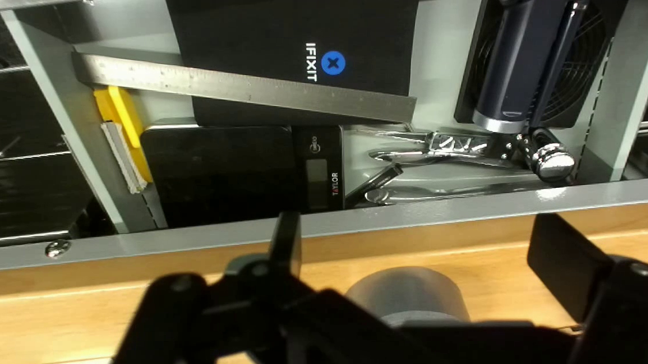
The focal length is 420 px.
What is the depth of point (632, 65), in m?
0.38
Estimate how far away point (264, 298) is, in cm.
10.4
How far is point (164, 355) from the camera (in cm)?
8.3
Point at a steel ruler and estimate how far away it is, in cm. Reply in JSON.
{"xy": [101, 69], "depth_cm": 37.0}
